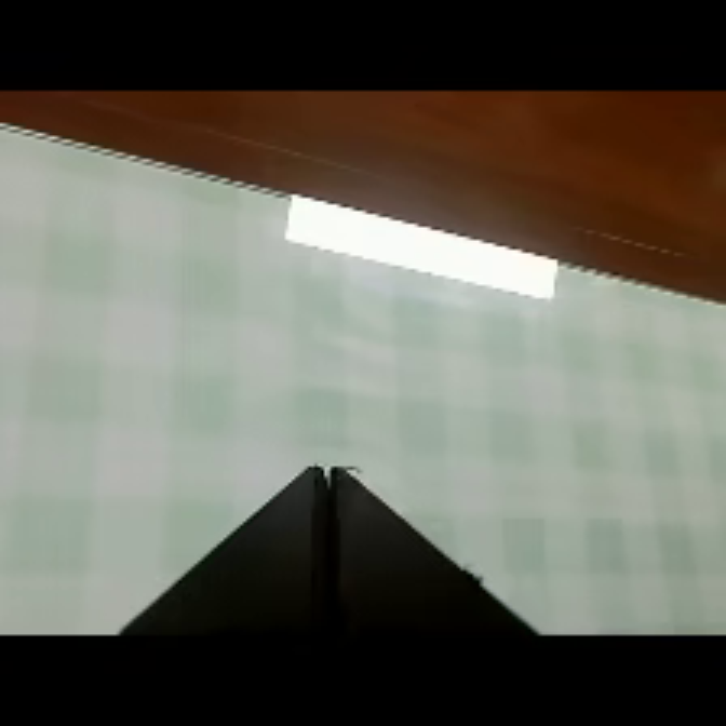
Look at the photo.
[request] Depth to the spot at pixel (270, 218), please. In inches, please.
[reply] 20.6
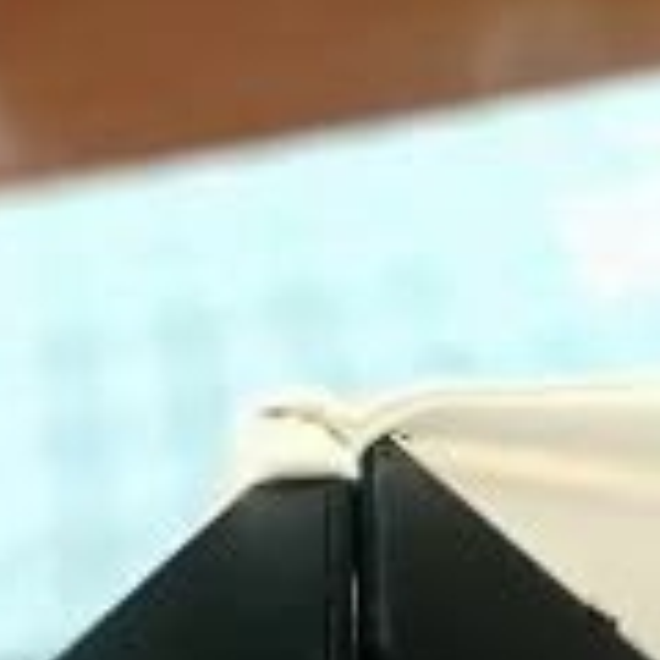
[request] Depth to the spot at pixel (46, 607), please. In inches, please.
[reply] 28.8
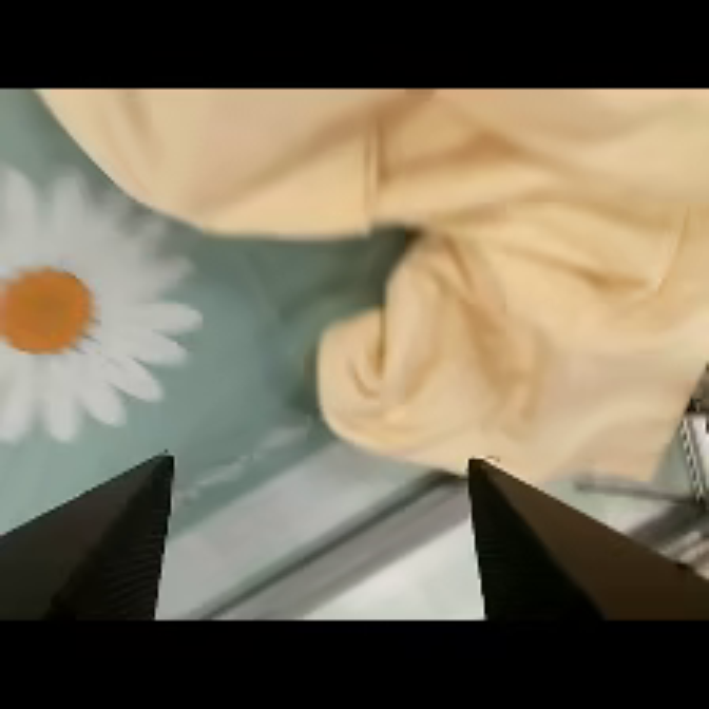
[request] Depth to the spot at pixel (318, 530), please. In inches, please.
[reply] 15.4
